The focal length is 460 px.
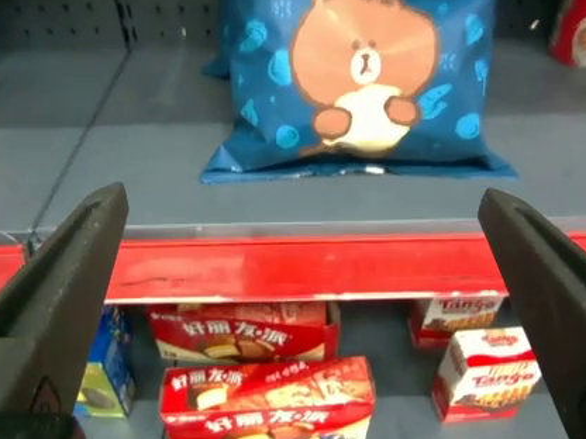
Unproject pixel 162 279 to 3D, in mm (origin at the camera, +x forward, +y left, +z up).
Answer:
(292, 83, -38)

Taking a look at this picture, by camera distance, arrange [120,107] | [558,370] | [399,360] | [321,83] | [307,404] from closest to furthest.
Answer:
[558,370] < [321,83] < [120,107] < [307,404] < [399,360]

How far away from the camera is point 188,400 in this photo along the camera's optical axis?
0.509 metres

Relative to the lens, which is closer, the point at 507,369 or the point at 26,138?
the point at 26,138

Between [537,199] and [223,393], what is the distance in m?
0.378

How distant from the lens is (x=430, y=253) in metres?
0.295

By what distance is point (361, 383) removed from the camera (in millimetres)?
542

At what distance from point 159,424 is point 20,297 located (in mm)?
591

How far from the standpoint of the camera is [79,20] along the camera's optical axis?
0.469 m

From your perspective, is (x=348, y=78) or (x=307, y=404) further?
(x=307, y=404)

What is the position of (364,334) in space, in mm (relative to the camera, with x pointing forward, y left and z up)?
(695, -105, -171)

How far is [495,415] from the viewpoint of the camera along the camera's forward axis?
0.621 m

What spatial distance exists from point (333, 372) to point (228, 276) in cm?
30.4

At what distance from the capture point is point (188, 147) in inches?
13.98

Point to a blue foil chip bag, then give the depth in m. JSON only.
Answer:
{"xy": [354, 66], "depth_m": 0.296}

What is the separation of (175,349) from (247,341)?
107 millimetres

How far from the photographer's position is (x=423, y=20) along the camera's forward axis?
301mm

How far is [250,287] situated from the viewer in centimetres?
29.7
